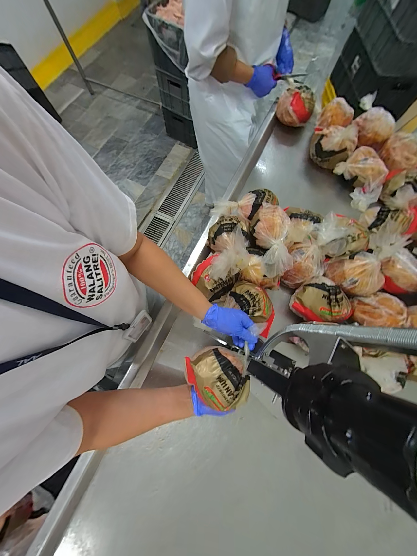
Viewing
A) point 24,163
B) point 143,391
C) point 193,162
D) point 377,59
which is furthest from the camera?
point 193,162

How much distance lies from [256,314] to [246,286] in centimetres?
7.8

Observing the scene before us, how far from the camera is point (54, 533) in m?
0.41

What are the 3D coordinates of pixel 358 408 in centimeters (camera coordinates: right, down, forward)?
(12.8, 11.2, 15.6)

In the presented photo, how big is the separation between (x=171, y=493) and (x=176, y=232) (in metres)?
1.40

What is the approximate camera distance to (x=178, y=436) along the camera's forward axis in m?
0.47

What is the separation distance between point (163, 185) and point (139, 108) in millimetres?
1128

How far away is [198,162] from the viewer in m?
1.68

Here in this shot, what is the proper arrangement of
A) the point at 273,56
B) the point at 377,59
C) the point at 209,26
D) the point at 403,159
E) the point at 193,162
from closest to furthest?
the point at 209,26 < the point at 403,159 < the point at 273,56 < the point at 377,59 < the point at 193,162

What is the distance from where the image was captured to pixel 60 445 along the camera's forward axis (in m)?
0.25

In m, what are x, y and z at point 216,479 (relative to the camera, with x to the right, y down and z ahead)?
(0.020, 0.496, 0.451)

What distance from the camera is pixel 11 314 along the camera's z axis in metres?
0.15

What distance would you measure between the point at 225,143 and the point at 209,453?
3.636 ft

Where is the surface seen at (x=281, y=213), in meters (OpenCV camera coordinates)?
(0.189, -0.167, 0.469)

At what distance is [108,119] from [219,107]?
2009 mm

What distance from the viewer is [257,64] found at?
0.68 m

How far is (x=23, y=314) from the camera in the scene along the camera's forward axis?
162 millimetres

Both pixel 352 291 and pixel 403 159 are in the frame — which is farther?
pixel 403 159

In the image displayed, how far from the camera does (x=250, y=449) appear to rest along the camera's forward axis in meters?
0.46

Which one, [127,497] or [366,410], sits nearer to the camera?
[366,410]

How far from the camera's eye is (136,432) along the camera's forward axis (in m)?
0.36

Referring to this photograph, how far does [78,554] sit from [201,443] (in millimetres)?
338
